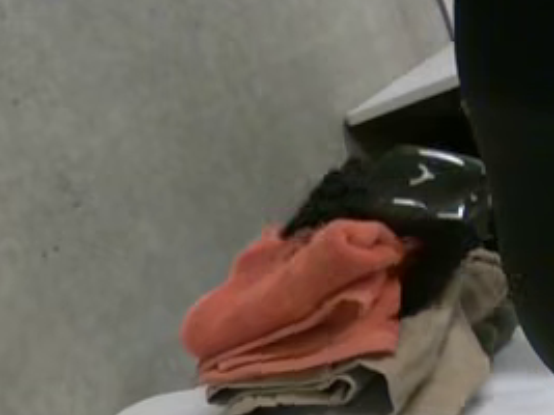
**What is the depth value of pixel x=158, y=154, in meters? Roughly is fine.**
1.16 m

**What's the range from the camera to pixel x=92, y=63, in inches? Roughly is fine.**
43 in

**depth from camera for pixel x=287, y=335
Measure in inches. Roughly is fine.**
25 in

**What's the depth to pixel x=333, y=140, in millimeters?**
1722 mm

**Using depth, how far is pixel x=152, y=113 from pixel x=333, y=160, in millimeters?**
591 mm

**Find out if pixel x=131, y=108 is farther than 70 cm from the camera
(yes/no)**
Yes

